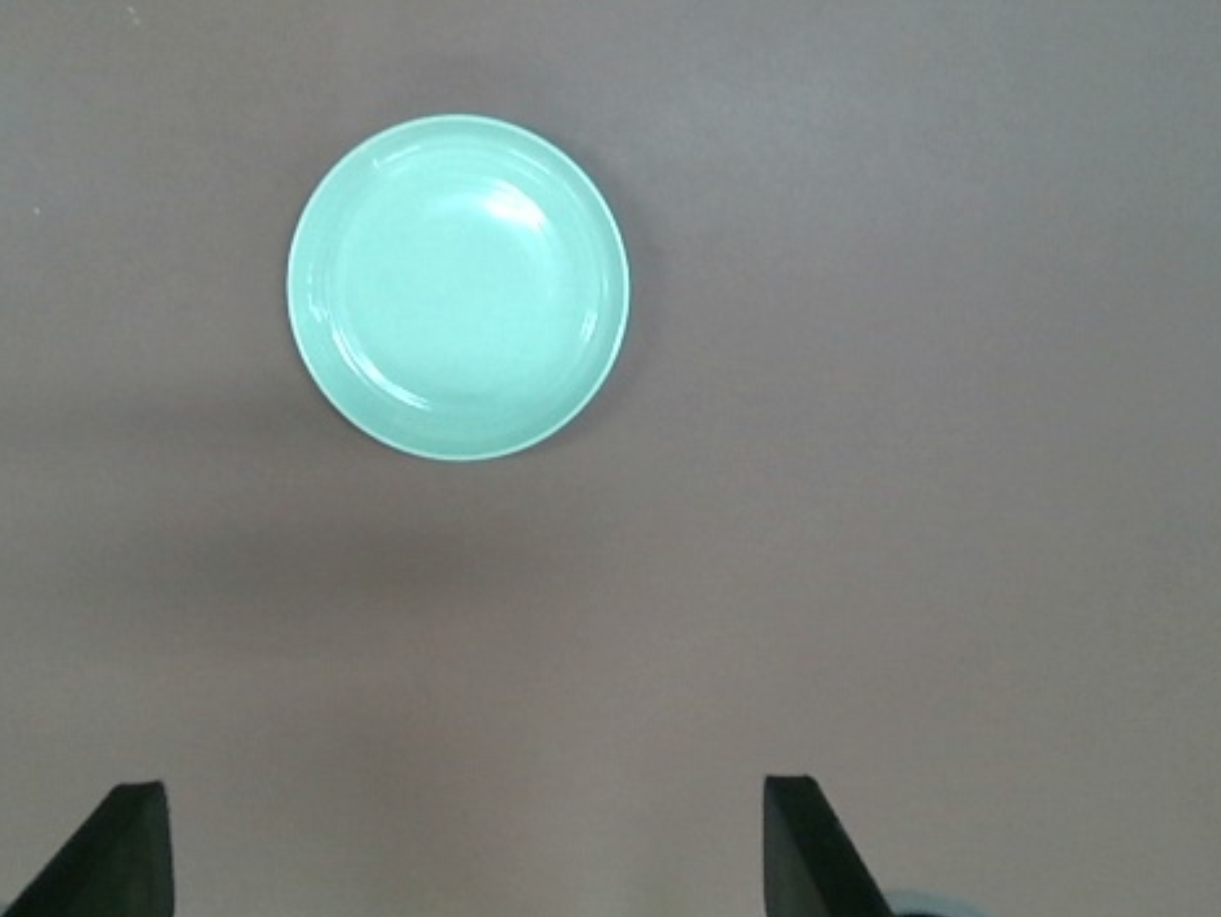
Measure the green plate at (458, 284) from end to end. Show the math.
True size ≈ 19.9 cm
Edge pixels: (458, 115), (458, 461)
Apparent size = 461 - 115 = 346 px
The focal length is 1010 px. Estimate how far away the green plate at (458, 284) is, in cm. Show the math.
Distance = focal length × true size / apparent size = 1010 × 19.9 / 346 = 58.1 cm
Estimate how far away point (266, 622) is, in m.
0.649
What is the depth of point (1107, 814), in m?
0.657
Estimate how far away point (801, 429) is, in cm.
61.5
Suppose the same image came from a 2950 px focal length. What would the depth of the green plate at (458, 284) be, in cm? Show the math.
Distance = focal length × true size / apparent size = 2950 × 19.9 / 346 = 169.7 cm
